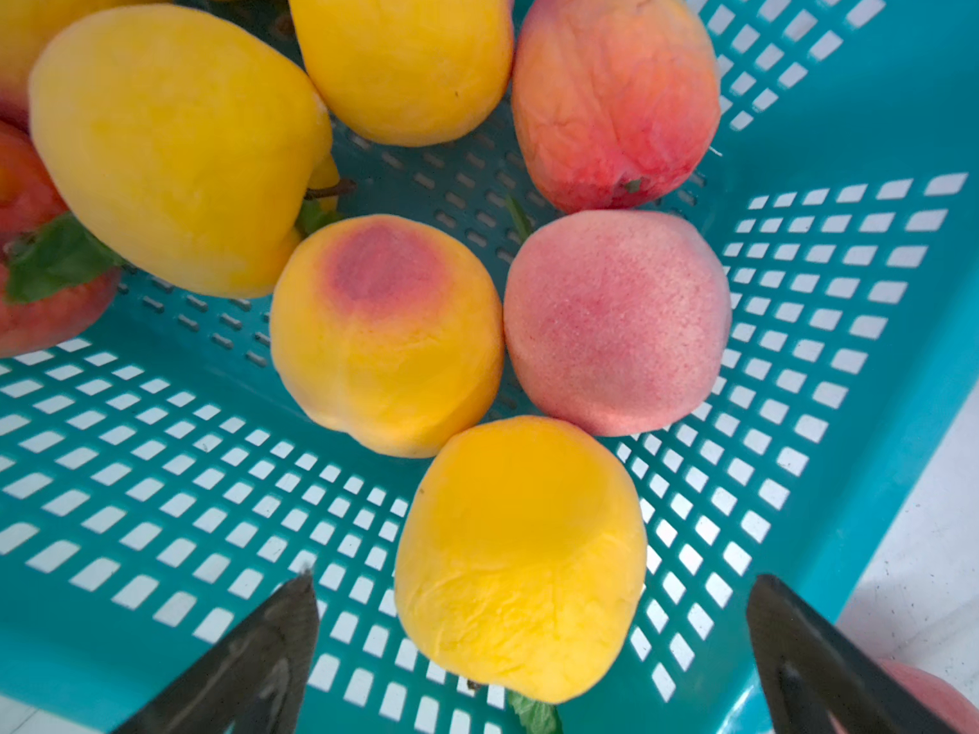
[request] Give the fingertip-relative position of the wrinkled orange-yellow toy peach @ (388, 350), gripper frame. (in mm)
[reply] 38 mm left, 33 mm up, 47 mm forward
[request] How far must the arm move sideways so the gripper is aligned with the basket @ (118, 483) in mm?
[reply] 126 mm left
[request] Suppose you drive the end effector forward by 70 mm. Would you still come up short of the basket?
[reply] Nope
